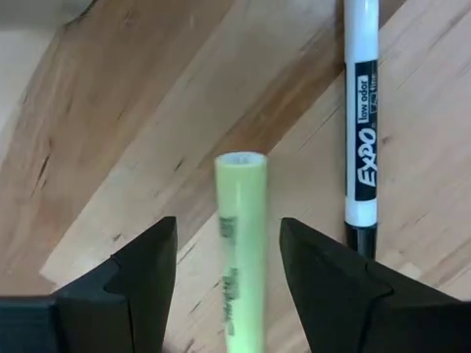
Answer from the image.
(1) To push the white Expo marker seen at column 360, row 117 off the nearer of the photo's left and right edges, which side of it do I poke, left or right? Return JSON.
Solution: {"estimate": "left"}
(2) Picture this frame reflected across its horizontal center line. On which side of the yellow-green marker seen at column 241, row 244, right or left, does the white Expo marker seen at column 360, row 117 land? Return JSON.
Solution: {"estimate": "right"}
